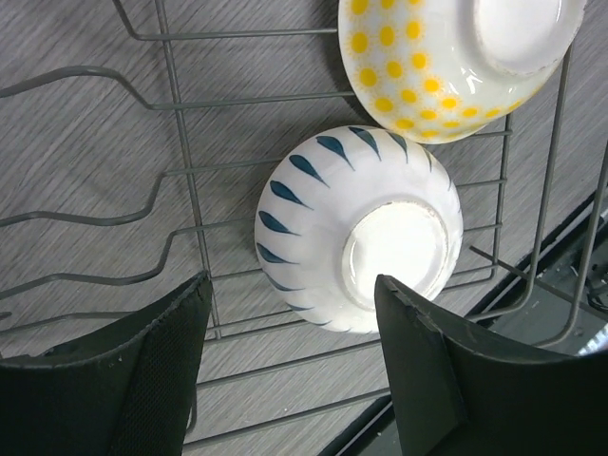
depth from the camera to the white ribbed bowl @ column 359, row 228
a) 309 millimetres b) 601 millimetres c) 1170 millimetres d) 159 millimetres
d)
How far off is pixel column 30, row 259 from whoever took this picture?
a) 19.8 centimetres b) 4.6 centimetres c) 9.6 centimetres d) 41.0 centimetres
a)
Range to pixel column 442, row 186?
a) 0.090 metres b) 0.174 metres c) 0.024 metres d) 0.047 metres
b)
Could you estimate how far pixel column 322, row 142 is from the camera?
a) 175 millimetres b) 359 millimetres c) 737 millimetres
a)
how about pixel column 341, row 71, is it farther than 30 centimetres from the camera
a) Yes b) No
b)
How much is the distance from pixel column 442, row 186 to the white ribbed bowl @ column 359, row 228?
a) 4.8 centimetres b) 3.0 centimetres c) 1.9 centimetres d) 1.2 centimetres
a)
